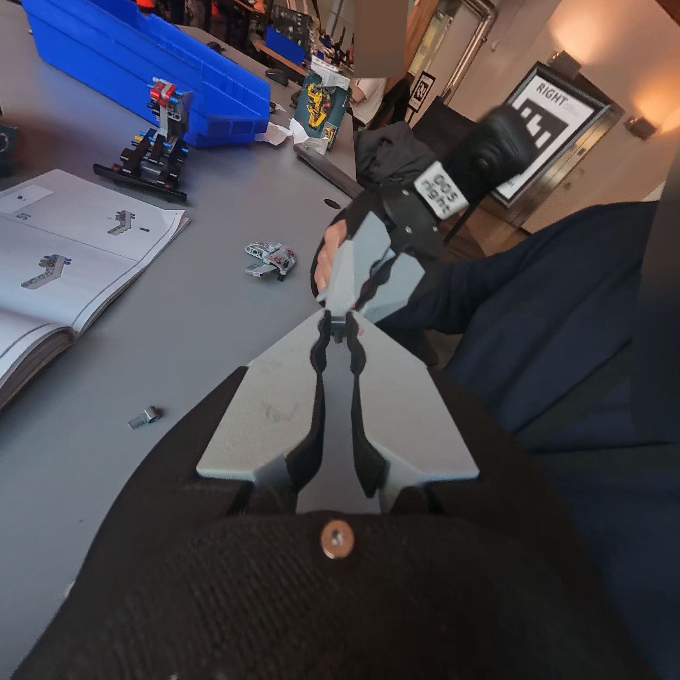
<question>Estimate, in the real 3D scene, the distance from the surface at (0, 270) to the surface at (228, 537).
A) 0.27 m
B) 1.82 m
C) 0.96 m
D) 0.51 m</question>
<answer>A</answer>
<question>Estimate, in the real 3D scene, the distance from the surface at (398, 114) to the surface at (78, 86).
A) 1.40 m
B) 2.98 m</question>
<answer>B</answer>
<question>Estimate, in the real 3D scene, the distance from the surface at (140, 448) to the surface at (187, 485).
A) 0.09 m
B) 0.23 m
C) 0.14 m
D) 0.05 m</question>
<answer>C</answer>
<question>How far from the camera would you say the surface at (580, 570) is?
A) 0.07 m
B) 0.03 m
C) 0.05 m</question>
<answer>C</answer>
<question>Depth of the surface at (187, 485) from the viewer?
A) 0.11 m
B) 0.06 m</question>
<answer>B</answer>
